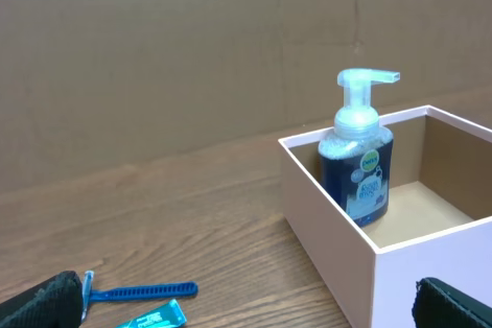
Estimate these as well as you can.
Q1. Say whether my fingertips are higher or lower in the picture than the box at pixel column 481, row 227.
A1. lower

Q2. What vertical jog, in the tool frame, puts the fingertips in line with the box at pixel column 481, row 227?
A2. 5 centimeters down

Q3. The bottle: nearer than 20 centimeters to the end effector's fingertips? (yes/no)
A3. no

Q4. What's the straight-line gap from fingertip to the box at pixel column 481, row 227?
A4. approx. 18 centimeters

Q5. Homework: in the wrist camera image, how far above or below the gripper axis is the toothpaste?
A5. 17 centimeters down

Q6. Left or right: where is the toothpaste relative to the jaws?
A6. left

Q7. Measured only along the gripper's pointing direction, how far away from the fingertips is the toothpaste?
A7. approx. 13 centimeters

